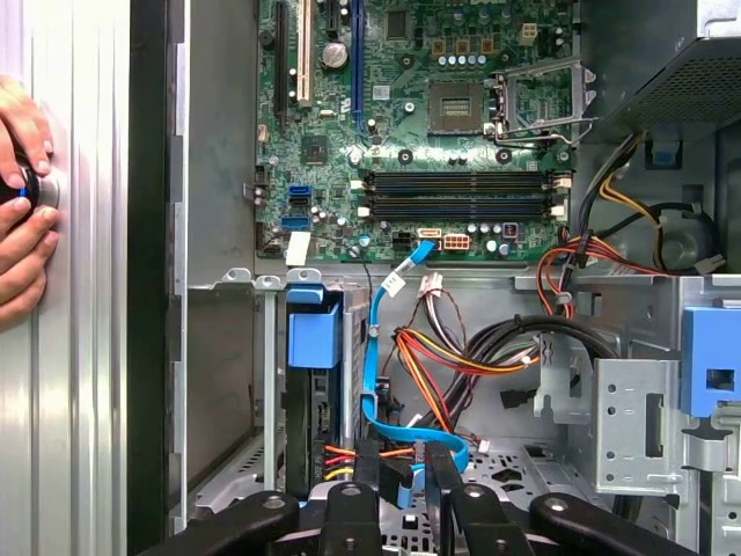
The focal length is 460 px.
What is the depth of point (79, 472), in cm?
40.6
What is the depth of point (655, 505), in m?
0.212
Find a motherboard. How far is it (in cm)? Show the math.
Location: (412, 122)
Edges: (257, 130), (570, 130)
Size in the image = 570 - 257 = 313 px
True size: about 23.7 cm
Depth = focal length * true size / size in the image = 460 * 23.7 / 313 = 34.8 cm
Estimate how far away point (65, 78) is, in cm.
40.2
